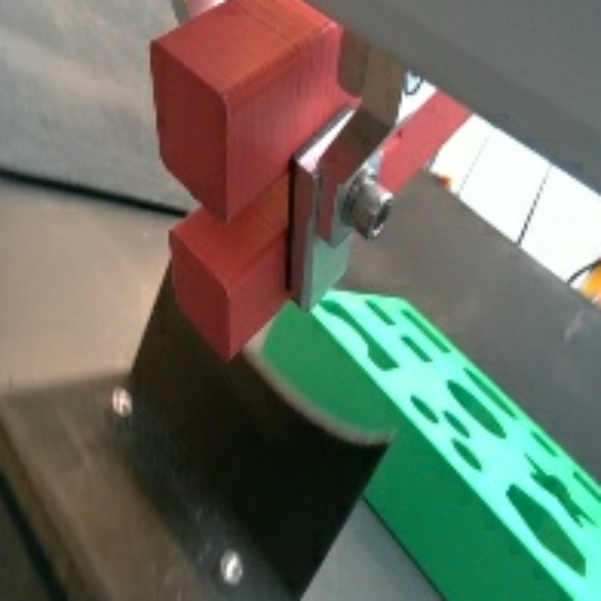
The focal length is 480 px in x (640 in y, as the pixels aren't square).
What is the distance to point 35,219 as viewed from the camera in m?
0.30

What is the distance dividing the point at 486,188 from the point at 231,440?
0.55 meters

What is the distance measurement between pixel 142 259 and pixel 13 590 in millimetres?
240

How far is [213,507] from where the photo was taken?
20.4cm

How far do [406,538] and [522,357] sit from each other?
33.2cm

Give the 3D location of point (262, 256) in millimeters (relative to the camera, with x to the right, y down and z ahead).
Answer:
(-10, -9, 126)

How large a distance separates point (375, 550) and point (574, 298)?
393mm

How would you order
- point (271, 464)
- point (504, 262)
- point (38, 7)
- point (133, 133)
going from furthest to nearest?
point (504, 262), point (133, 133), point (38, 7), point (271, 464)

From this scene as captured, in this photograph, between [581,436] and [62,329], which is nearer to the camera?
[62,329]

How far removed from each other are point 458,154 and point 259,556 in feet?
1.89

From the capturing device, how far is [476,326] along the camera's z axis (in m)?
0.57

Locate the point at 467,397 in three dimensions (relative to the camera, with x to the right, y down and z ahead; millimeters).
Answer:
(138, 60, 407)

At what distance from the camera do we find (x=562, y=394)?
1.758 feet

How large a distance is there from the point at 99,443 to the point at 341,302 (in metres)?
0.22

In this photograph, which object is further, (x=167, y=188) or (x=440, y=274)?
(x=440, y=274)

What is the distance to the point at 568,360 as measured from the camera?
54.0 centimetres

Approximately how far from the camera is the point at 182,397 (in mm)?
223

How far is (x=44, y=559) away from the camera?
0.494 feet

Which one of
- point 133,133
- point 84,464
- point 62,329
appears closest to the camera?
point 84,464

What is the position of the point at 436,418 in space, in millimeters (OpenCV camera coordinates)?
(87, 57, 314)

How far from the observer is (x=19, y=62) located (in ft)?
1.10

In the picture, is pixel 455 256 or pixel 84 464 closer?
pixel 84 464

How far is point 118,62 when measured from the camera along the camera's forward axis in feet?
1.39
